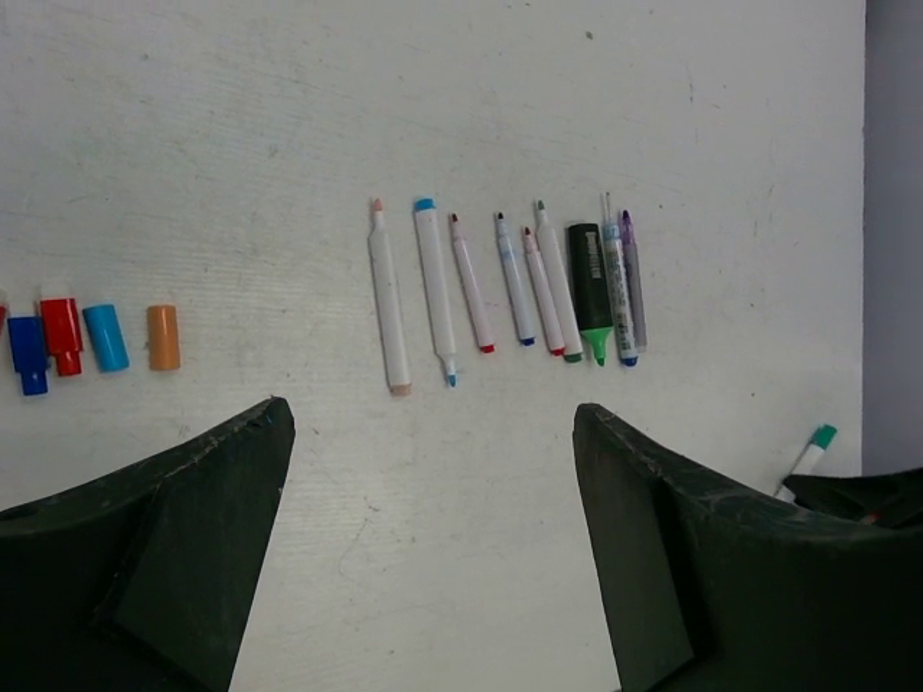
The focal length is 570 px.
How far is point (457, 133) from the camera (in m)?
0.35
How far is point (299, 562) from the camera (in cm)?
30.5
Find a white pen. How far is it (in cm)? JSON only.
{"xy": [424, 208], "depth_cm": 33.5}
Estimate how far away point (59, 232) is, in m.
0.25
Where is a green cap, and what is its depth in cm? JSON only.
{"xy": [825, 433], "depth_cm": 55.0}
